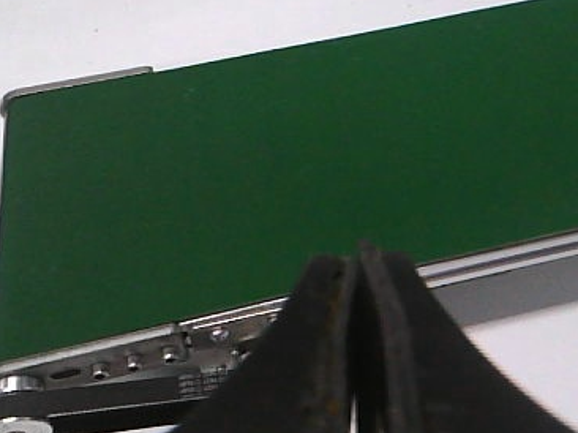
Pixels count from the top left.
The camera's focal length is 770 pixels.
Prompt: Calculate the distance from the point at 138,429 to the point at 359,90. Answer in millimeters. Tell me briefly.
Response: roughly 190mm

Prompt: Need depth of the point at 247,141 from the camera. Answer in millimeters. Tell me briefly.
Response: The camera is 387mm from the point at 247,141.

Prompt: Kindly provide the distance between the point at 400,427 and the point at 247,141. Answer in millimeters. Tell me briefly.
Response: 316mm

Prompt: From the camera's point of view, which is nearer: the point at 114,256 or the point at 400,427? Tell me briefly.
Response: Looks like the point at 400,427.

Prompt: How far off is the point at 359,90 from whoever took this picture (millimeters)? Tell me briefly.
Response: 398mm or so.

